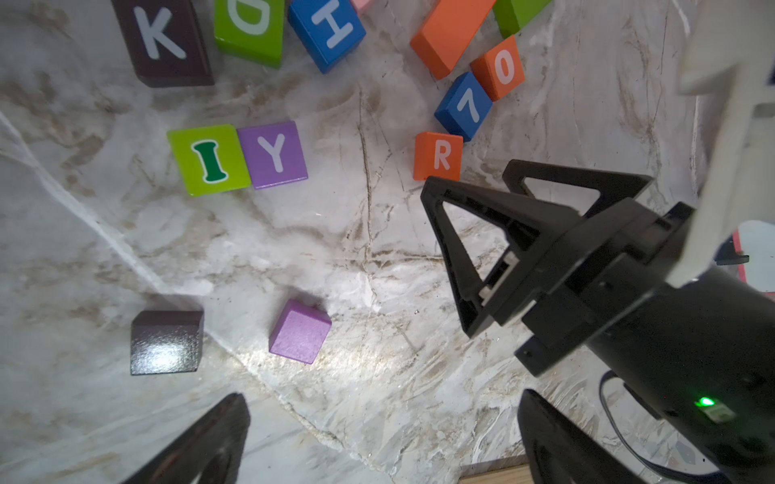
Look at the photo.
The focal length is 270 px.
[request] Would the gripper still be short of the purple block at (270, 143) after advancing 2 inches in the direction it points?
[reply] yes
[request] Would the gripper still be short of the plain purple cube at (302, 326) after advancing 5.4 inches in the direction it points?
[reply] no
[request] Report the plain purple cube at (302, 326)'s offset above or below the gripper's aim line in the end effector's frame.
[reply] Go 1.2 inches down.
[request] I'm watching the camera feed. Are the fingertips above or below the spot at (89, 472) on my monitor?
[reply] In the frame, the fingertips are above the spot at (89, 472).
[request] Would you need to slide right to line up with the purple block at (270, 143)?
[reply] no
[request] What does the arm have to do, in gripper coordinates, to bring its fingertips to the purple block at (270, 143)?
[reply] Move 2.3 inches left, 2.8 inches up and 3.5 inches forward.
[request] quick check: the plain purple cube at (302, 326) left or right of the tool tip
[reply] Easy: left.
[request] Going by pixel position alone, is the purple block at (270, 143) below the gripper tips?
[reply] No.
